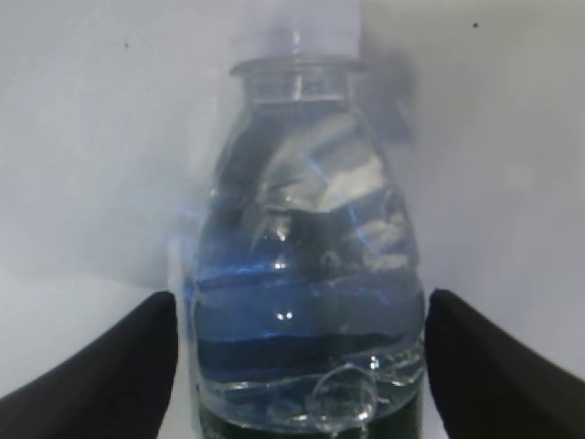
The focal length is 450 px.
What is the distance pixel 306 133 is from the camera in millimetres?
137

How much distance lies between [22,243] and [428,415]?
0.14 metres

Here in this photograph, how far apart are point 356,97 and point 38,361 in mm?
123

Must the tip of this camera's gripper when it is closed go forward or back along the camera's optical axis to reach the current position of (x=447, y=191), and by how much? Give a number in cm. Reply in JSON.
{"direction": "forward", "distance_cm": 3.0}

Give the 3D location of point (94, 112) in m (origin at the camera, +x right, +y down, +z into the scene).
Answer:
(-0.055, -0.025, 0.125)

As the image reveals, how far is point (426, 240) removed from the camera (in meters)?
0.15

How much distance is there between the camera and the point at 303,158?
0.447 ft

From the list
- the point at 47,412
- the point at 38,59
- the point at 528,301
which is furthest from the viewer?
the point at 528,301

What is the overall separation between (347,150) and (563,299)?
0.330 feet

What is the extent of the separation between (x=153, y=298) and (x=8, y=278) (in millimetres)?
48

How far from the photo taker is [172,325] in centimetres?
11.5

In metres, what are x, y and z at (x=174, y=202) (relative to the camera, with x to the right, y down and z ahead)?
(-0.035, -0.001, 0.133)

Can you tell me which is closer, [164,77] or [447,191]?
[164,77]

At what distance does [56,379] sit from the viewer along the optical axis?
7.8 centimetres

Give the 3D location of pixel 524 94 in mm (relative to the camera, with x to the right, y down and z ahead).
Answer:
(76, -36, 150)

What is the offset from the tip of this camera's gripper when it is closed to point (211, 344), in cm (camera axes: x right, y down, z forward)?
(-2.3, 0.3, -0.7)

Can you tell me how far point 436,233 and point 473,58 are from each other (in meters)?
0.06

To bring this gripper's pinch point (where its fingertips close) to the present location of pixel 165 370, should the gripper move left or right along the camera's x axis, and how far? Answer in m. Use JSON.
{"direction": "left", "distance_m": 0.033}

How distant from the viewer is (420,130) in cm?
14.5

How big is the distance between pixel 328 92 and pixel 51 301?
102 millimetres

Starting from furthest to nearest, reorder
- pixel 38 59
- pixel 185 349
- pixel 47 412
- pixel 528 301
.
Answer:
pixel 528 301
pixel 185 349
pixel 38 59
pixel 47 412

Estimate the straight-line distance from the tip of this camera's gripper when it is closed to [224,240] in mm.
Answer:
32

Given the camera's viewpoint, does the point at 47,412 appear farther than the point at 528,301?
No

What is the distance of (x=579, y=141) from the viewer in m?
0.16

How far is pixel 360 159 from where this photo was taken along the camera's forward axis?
141 millimetres

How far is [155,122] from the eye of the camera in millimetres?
129
